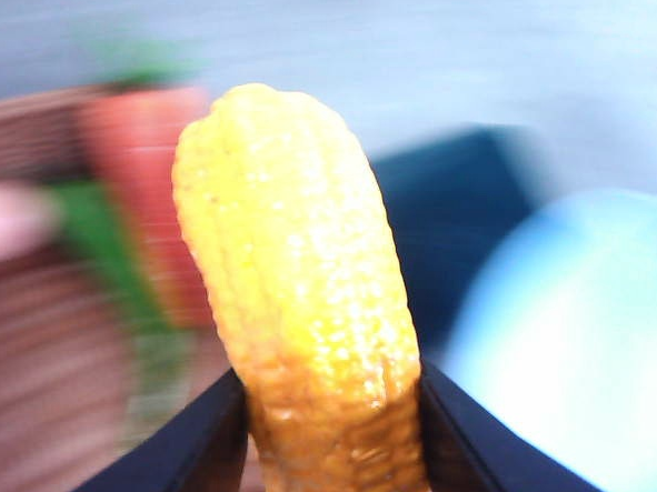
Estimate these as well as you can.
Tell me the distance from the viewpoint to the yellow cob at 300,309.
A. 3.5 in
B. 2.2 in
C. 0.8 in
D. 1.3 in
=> A.
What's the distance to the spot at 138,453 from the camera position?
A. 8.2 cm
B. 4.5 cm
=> A.
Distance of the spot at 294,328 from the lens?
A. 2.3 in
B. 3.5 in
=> B.
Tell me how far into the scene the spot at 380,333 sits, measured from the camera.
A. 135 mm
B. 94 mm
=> B.
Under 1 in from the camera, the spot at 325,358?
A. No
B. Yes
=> A.
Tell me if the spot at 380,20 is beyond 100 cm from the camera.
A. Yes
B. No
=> B.
